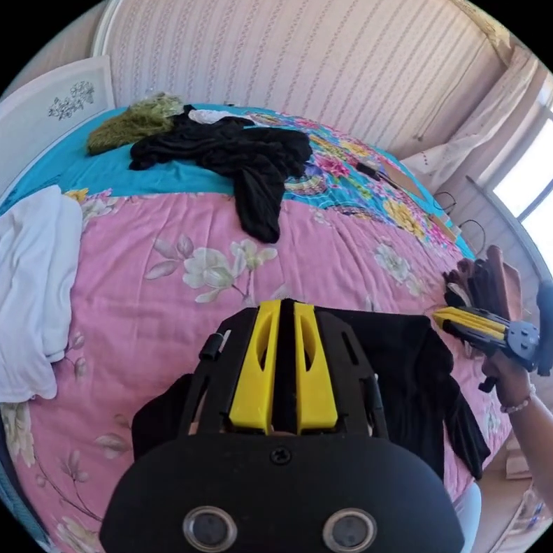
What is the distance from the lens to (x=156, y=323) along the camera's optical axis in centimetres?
24.4

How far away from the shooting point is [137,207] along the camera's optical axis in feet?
1.183

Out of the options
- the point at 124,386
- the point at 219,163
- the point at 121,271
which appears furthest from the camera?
the point at 219,163

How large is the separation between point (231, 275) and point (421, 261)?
58.1 cm

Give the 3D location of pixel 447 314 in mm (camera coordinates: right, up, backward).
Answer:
(425, -83, -371)

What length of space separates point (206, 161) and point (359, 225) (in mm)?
470

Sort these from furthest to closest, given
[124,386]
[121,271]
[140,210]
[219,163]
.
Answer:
[219,163] → [140,210] → [121,271] → [124,386]

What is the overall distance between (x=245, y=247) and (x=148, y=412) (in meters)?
0.298

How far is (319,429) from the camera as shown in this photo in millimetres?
54

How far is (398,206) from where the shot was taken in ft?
2.369

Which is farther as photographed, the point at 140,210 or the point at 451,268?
the point at 451,268

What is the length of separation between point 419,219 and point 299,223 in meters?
0.703

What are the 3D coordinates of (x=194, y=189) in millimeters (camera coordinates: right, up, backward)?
(-197, 214, -434)

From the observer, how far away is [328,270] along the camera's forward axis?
386 millimetres

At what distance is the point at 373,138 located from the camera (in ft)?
4.244

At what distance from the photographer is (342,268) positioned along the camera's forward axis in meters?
0.399

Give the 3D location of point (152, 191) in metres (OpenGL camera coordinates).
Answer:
(-0.296, 0.209, -0.402)

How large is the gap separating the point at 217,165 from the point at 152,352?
49.0cm

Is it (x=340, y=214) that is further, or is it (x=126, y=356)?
(x=340, y=214)

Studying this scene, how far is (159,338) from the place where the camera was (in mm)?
235

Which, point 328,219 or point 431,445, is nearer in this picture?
point 431,445

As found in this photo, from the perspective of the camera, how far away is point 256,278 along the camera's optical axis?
33.4 cm

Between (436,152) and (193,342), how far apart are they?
2070mm
